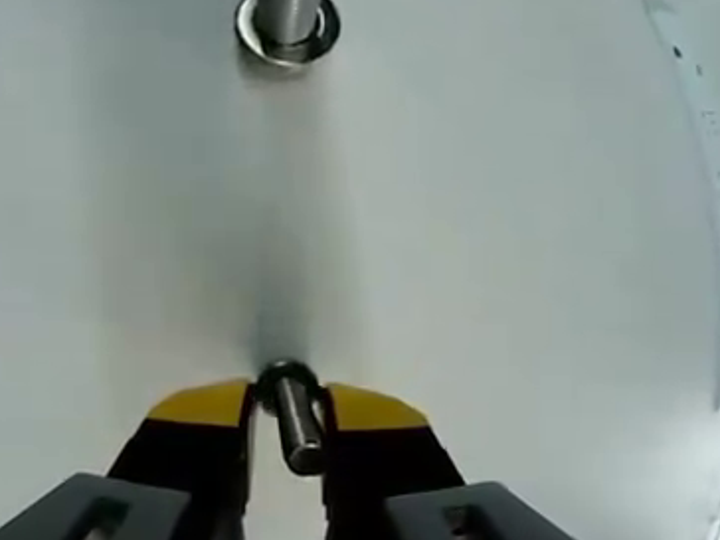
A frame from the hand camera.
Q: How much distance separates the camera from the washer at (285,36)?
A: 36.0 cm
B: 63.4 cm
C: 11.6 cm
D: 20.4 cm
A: C
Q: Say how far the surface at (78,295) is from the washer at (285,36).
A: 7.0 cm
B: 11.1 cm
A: B
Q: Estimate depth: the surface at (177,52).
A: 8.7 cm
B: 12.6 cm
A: B
